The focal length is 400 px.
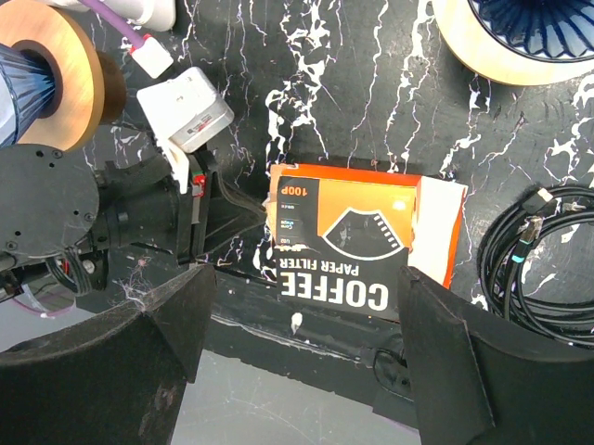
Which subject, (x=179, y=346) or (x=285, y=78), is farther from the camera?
(x=285, y=78)

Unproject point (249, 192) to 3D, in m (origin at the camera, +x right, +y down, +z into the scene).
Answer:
(-0.053, -0.034, 0.462)

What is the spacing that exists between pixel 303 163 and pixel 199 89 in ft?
0.620

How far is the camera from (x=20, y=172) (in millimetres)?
210

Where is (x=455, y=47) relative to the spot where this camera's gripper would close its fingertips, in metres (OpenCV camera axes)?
(0.091, -0.122, 0.082)

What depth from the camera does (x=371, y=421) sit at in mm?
486

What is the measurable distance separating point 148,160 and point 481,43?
0.774 feet

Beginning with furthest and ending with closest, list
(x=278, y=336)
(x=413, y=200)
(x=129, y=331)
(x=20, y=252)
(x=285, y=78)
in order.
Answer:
(x=278, y=336) → (x=285, y=78) → (x=413, y=200) → (x=20, y=252) → (x=129, y=331)

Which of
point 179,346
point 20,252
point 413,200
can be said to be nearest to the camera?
point 179,346

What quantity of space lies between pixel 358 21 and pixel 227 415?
1.707 feet

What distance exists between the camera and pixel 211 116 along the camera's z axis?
0.863 ft

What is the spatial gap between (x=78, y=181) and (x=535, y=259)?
38.3cm

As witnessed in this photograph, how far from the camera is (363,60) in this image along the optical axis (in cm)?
38.4

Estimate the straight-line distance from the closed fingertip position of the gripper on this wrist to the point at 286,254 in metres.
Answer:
0.255

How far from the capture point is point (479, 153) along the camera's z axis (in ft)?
1.209

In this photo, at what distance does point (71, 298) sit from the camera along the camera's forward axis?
0.606 metres

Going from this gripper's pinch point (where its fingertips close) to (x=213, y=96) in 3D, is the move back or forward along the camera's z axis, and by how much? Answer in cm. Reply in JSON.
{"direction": "forward", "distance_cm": 10.7}

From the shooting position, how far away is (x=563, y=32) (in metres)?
0.183

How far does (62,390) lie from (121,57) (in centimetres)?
49.0

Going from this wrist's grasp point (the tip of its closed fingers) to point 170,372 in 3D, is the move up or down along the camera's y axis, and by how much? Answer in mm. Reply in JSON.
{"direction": "down", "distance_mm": 21}

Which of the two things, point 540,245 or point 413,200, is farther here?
point 540,245

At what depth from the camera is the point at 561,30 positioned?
18.6 cm

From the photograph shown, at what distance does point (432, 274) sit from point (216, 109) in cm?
23.4

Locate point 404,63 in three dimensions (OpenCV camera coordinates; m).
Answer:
(0.101, -0.149, 0.372)

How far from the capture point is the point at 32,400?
5.9 centimetres

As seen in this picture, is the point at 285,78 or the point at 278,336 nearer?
the point at 285,78

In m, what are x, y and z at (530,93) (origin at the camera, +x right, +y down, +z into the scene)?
(0.206, -0.114, 0.341)
